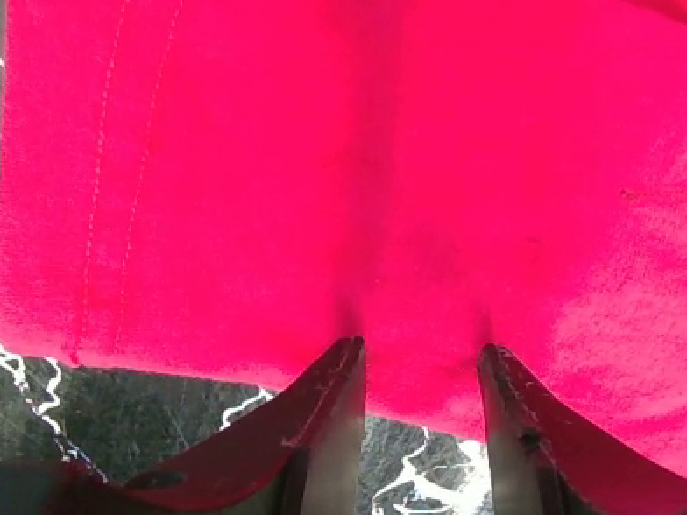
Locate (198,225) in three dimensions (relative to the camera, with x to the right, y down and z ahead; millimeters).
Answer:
(-27, -6, 136)

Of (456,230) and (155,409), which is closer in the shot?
(456,230)

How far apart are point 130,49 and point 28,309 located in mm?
60

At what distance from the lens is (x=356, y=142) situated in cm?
12.4

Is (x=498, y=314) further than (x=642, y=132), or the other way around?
(x=498, y=314)

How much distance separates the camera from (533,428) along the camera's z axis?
3.54 inches

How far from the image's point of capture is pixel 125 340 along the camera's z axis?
15.1 centimetres

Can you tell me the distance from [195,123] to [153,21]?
0.71 inches

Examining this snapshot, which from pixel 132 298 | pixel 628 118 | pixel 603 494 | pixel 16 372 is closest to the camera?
pixel 603 494

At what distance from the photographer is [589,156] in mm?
122

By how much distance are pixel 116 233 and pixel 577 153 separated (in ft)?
0.289

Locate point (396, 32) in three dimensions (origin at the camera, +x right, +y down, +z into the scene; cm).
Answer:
(0.9, -3.7, 11.1)

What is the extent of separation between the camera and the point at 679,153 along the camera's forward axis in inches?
4.72

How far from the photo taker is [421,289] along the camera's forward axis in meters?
0.142

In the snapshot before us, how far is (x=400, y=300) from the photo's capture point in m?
0.144

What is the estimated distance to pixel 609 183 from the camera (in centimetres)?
12.4

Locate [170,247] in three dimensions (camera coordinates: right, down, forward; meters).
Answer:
(-0.033, -0.002, 0.138)

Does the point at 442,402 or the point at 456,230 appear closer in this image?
the point at 456,230

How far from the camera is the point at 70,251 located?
13.8cm

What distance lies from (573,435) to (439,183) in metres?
0.056

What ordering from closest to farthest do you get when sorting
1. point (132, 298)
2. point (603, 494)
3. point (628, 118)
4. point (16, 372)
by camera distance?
point (603, 494) → point (628, 118) → point (132, 298) → point (16, 372)

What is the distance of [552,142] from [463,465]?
10.1cm

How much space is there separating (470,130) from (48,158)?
0.075 meters
